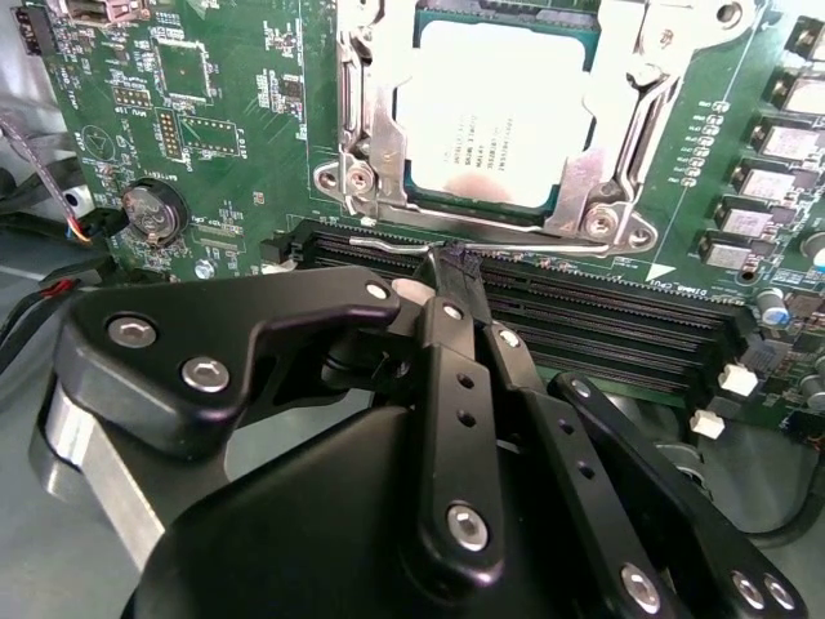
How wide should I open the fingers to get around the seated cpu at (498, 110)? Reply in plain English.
The width of the seated cpu at (498, 110) is 47 mm.
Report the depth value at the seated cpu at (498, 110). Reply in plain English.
Relative to the camera, the seated cpu at (498, 110) sits at a depth of 126 mm.
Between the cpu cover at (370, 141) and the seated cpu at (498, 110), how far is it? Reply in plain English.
The distance separating the seated cpu at (498, 110) and the cpu cover at (370, 141) is roughly 36 mm.
